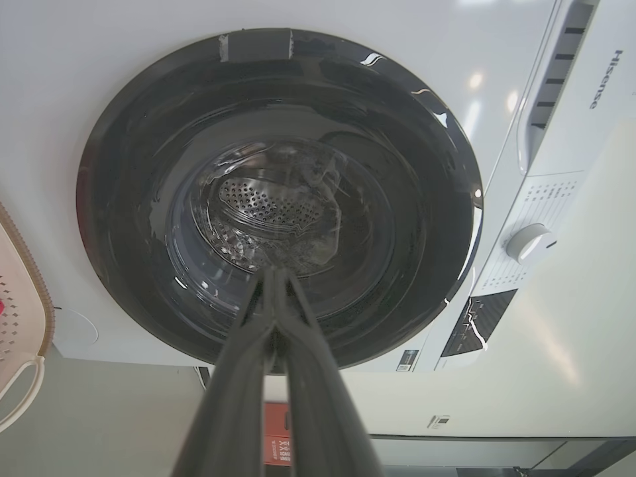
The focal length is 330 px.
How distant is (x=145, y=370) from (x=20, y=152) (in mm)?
844

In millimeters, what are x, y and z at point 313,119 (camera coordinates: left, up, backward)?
(5, 117, -312)

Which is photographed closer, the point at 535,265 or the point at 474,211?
the point at 474,211

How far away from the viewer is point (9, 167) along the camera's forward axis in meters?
0.34

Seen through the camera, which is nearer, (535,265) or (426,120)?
(426,120)

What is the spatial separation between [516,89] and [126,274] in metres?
0.49

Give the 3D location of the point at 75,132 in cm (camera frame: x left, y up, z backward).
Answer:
(26.7, 11.7, -31.5)

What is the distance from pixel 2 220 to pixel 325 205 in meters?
0.40

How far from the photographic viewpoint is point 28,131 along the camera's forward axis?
0.31 metres

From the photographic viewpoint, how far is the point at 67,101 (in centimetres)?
29.6

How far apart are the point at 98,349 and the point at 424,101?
26.36 inches

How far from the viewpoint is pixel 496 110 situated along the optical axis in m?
0.33

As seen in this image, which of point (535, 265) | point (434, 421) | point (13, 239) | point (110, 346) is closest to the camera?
point (13, 239)

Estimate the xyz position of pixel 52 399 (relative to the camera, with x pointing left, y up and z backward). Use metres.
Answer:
(0.531, -0.327, -0.575)

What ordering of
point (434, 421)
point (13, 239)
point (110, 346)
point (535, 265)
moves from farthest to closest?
point (434, 421)
point (110, 346)
point (535, 265)
point (13, 239)

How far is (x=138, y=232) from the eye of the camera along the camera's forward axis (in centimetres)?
37.1

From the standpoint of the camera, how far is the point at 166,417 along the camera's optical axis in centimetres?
113.9

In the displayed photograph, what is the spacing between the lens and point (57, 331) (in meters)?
0.53

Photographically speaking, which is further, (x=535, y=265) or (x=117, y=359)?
(x=117, y=359)

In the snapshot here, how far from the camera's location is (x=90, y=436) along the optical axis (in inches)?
27.62

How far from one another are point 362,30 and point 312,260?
29.8 centimetres

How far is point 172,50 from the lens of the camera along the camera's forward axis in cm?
27.5

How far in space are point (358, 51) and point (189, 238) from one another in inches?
11.99
